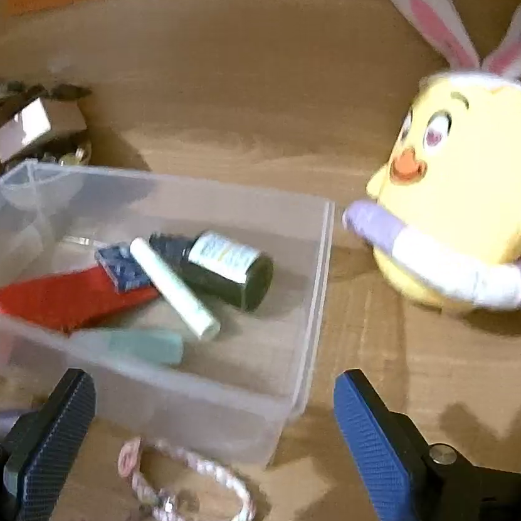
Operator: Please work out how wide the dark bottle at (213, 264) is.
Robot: Around 41 millimeters, I'd say.
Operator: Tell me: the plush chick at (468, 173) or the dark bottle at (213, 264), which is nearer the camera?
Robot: The plush chick, I think.
